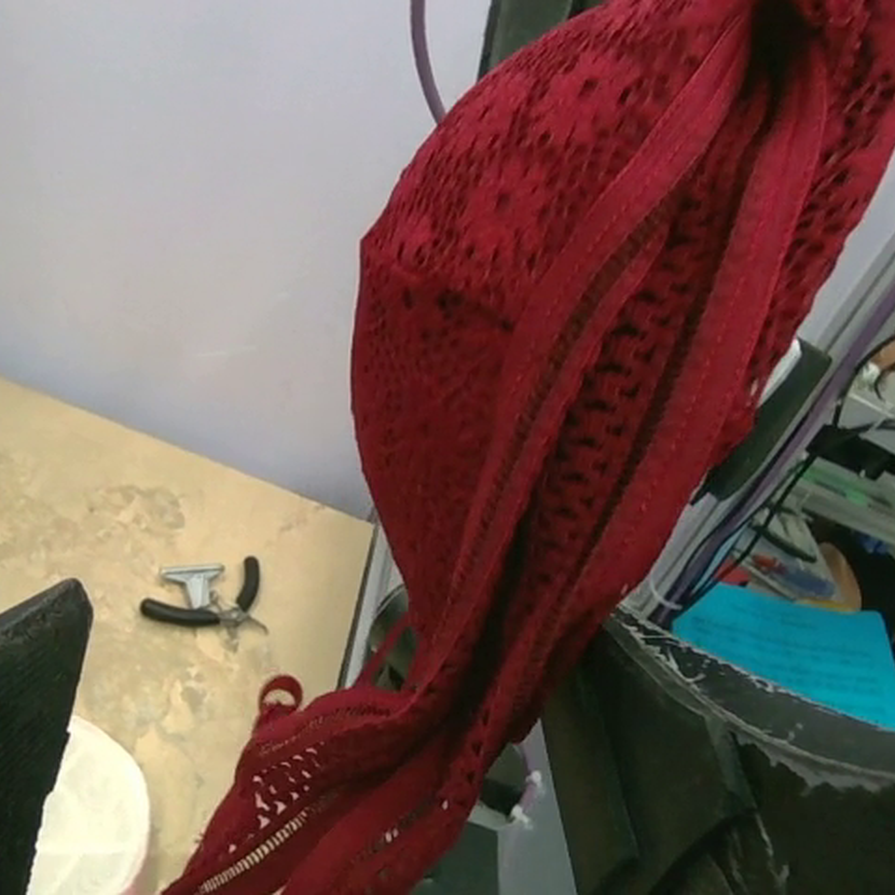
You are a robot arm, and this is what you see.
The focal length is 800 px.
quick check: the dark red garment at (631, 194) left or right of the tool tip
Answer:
Right
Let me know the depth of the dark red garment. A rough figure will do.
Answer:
Around 97 millimetres
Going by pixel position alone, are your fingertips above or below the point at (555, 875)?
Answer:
Above
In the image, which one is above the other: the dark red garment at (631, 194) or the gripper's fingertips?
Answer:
The dark red garment at (631, 194)
